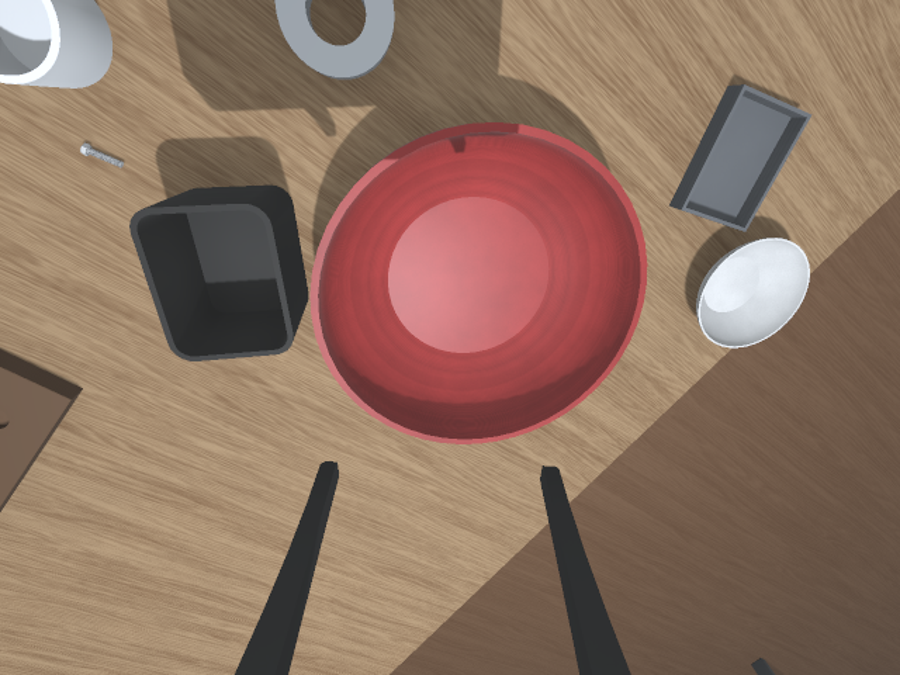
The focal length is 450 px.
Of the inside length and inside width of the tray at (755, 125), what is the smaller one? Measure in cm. 5.5 cm.
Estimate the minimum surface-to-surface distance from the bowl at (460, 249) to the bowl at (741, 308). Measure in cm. 7.2 cm.
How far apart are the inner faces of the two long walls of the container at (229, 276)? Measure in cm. 6.4 cm.
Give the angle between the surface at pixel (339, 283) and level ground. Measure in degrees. 51°.
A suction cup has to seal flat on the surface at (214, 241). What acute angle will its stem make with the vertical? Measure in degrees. 0°.
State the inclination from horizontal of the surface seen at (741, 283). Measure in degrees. 0°.
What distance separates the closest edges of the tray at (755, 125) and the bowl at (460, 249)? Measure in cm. 6.0 cm.
